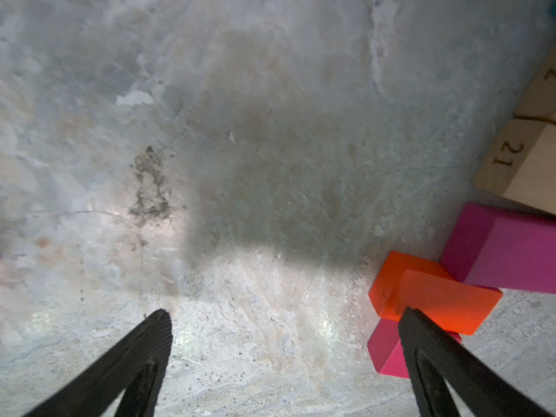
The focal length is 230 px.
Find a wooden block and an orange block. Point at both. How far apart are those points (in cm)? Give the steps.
Wooden block: pixel (507, 249), depth ≈ 9.5 cm
Orange block: pixel (413, 283), depth ≈ 9.9 cm
Gap in the image plane ≈ 3.9 cm
Depth gap = 9.9 − 9.5 = 0.4 cm
Straight-line distance = √(gap in the image plane² + depth gap²) = √(3.9² + 0.4²) = 3.9 cm
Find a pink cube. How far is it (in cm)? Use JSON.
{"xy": [385, 346], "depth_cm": 11.5}
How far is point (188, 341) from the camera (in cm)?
11.5
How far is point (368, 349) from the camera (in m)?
0.126
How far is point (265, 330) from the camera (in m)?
0.119
